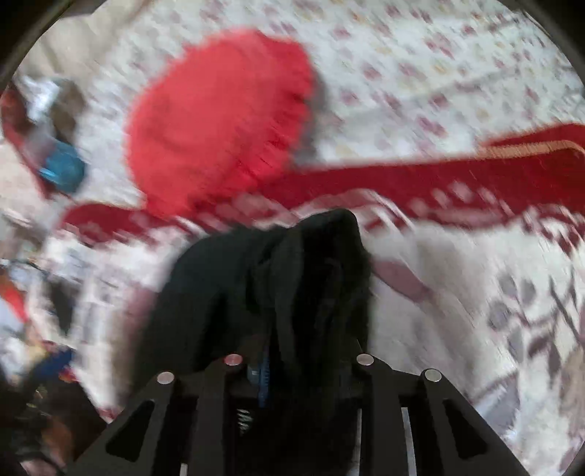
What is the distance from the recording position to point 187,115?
25.3 cm

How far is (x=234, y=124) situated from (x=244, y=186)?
90 millimetres

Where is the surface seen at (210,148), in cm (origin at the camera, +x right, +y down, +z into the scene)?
(-11.7, -15.6, 27.4)

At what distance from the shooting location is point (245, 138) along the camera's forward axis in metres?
0.271

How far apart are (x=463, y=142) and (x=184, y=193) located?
466 millimetres

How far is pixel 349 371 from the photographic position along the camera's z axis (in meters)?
0.077

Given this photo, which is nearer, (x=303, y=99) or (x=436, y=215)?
(x=436, y=215)

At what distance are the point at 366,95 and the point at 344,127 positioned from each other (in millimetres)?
67

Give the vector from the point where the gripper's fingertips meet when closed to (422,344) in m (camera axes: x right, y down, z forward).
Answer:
(0.088, 0.022, 0.002)

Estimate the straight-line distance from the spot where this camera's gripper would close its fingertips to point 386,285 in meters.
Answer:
0.076

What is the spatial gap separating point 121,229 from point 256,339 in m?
0.422

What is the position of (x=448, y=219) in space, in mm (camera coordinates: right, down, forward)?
(147, -38, 176)

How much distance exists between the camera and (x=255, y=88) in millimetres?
233

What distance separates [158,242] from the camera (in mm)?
287

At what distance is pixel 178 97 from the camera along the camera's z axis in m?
0.244

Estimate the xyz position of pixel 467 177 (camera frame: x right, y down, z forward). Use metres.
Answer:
(0.204, -0.097, 0.195)

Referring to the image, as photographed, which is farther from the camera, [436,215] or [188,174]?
[188,174]

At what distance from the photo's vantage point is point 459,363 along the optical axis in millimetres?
112

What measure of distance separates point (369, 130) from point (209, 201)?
0.273 m

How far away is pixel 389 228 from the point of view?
18.6cm

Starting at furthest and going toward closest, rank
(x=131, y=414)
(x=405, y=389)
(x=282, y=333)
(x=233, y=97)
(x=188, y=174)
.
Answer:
(x=188, y=174) → (x=233, y=97) → (x=282, y=333) → (x=405, y=389) → (x=131, y=414)

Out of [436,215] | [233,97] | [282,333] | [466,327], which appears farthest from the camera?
[233,97]

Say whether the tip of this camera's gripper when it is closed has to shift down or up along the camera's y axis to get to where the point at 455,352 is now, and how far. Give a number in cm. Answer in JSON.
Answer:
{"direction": "down", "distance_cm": 2.8}

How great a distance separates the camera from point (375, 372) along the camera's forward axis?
0.235 ft

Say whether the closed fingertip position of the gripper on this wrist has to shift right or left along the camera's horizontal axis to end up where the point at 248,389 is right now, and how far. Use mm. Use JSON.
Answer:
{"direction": "left", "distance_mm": 17}

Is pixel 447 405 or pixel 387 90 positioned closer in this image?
pixel 447 405

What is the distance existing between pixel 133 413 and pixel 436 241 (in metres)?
0.226
